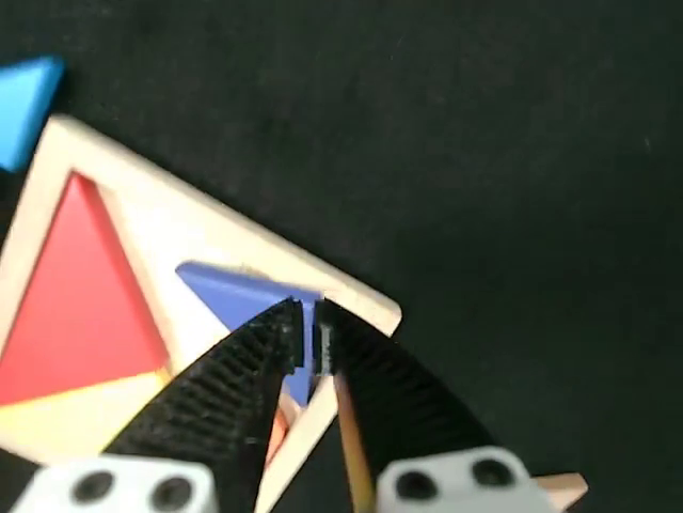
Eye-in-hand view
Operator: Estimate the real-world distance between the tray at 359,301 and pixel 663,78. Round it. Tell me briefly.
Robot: 5 inches
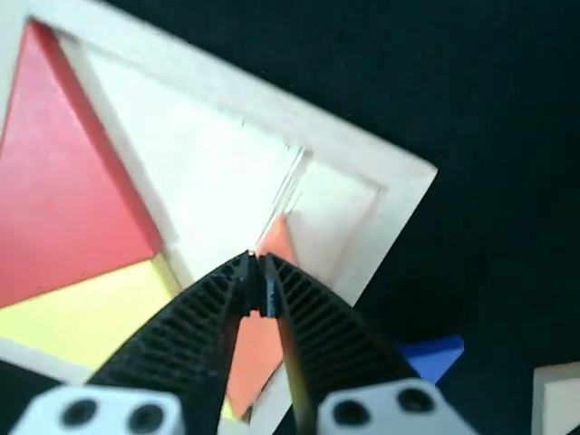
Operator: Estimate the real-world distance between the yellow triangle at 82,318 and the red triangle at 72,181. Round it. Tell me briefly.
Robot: 2 inches
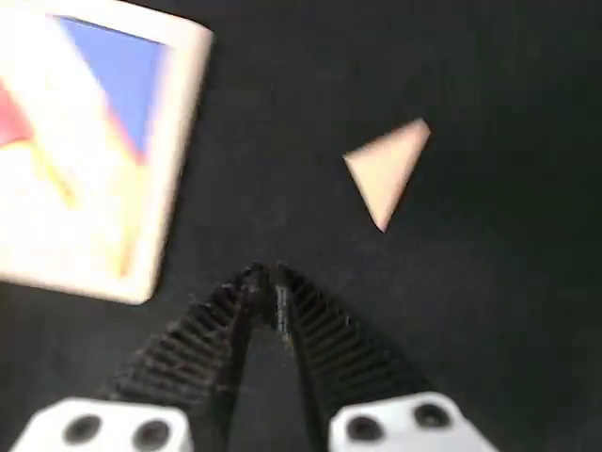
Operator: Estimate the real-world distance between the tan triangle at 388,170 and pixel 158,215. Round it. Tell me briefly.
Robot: 4 inches
